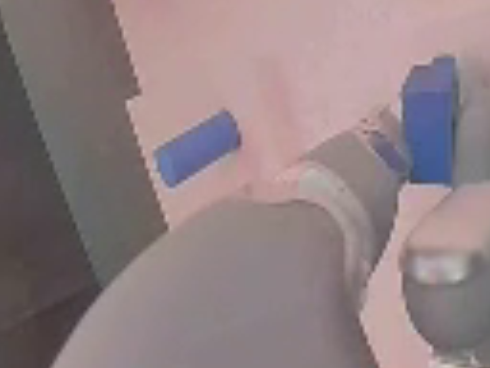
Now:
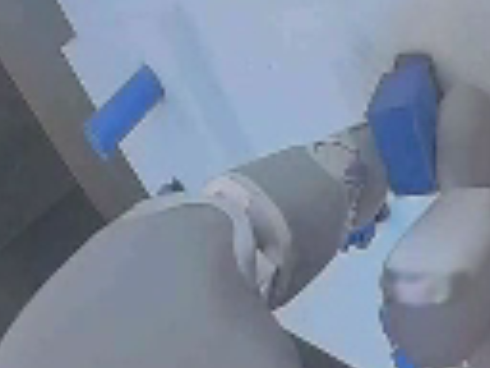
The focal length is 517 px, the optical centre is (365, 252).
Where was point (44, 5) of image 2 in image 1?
[111, 60]
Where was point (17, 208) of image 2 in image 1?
[23, 297]
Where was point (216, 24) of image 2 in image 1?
[315, 71]
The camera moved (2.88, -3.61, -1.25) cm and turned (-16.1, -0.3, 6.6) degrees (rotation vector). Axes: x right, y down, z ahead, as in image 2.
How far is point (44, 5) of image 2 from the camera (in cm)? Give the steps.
In image 1: (111, 60)
Lens distortion: too large to triangulate
Estimated depth: about 31.4 cm
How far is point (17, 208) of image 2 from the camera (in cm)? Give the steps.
In image 1: (23, 297)
Lens distortion: too large to triangulate
Estimated depth: about 97.4 cm
